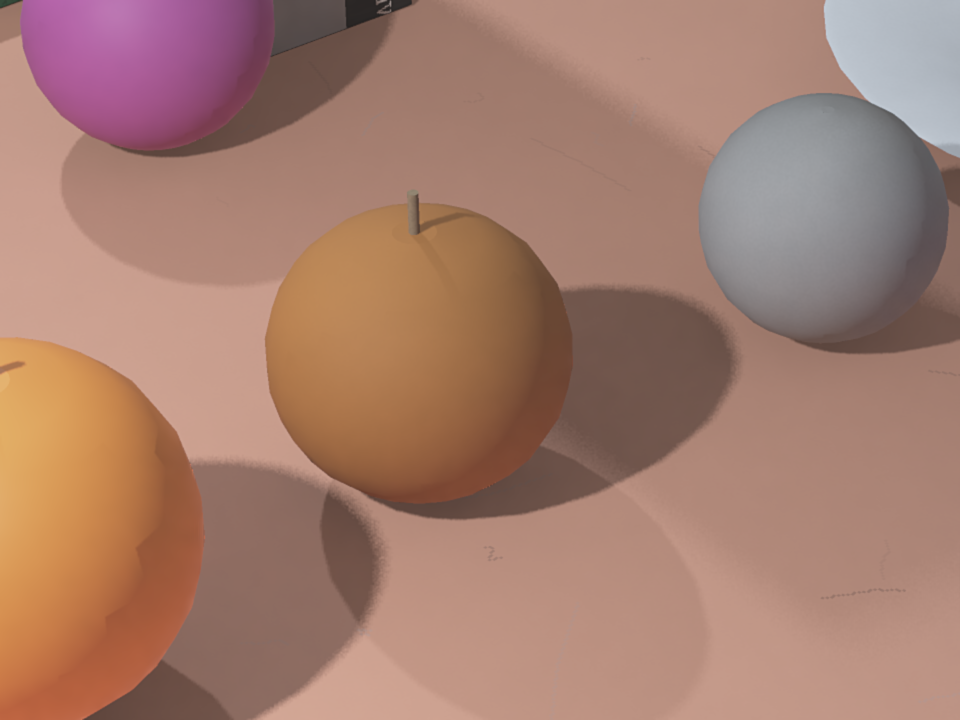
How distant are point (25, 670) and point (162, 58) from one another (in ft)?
0.78

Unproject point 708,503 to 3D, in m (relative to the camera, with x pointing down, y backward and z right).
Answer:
(0.032, -0.742, 0.052)

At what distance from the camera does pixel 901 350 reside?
0.79m

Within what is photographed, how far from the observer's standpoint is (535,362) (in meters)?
0.72

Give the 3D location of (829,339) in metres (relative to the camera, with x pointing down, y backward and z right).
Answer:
(-0.005, -0.779, 0.083)

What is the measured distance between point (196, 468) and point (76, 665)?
118 mm

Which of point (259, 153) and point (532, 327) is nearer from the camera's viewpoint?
point (532, 327)

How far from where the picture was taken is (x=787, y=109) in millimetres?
772

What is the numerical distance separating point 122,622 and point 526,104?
28.6 centimetres

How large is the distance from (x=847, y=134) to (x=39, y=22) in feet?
0.71

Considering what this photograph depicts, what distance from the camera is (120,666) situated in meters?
0.66

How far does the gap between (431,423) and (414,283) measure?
0.100 feet

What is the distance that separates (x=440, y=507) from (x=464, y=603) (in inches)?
1.39

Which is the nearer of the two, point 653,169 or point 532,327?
point 532,327

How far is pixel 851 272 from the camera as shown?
2.490 feet

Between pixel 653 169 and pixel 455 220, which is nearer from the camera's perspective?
pixel 455 220

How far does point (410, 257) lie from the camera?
0.71 meters

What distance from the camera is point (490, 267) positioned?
2.348ft

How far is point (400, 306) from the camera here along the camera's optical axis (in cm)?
70.6

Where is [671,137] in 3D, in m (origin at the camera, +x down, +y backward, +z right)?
(-0.059, -0.877, 0.051)

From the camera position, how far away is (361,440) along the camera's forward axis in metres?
0.71
